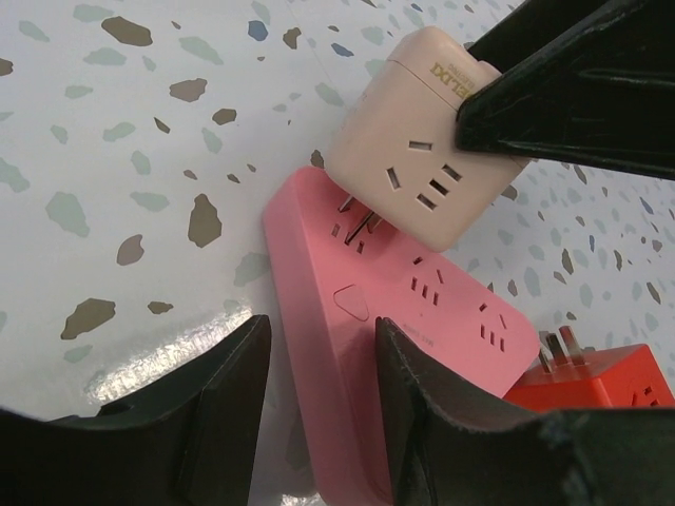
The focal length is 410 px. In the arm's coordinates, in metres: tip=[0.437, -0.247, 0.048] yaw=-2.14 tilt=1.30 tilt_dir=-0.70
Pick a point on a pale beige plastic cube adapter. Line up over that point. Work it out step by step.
Pale beige plastic cube adapter: at (394, 157)
Spot straight below the gripper: (321, 324)
Offset right in the image: about 0.006 m
Offset up in the image: about 0.045 m
Image right, in the arm's axes = (cos(yaw), sin(yaw)) = (cos(-2.14), sin(-2.14)) = (-0.539, -0.842)
Image up, in the arm's axes = (-sin(yaw), cos(yaw)) = (0.842, -0.539)
Move = offset right * image right + offset up * image up = 0.006 * (-0.539, -0.842) + 0.045 * (0.842, -0.539) = (0.035, -0.029) m
Goal = tip + move = (0.437, -0.247) + (0.035, -0.029) = (0.472, -0.276) m
Distance to move = sqrt(0.035^2 + (-0.029)^2) = 0.045 m
Lined up before the move (within 0.02 m)? 0.045 >= 0.02, so no
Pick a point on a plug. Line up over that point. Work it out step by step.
Plug: at (622, 376)
Spot straight below the gripper: (321, 324)
Offset right in the image: about 0.144 m
Offset up in the image: about -0.012 m
Image right, in the arm's axes = (cos(yaw), sin(yaw)) = (cos(-2.14), sin(-2.14)) = (-0.539, -0.842)
Image up, in the arm's axes = (-sin(yaw), cos(yaw)) = (0.842, -0.539)
Move = offset right * image right + offset up * image up = 0.144 * (-0.539, -0.842) + (-0.012) * (0.842, -0.539) = (-0.088, -0.115) m
Goal = tip + move = (0.437, -0.247) + (-0.088, -0.115) = (0.349, -0.362) m
Distance to move = sqrt((-0.088)^2 + (-0.115)^2) = 0.145 m
Lined up before the move (within 0.02 m)? 0.145 >= 0.02, so no
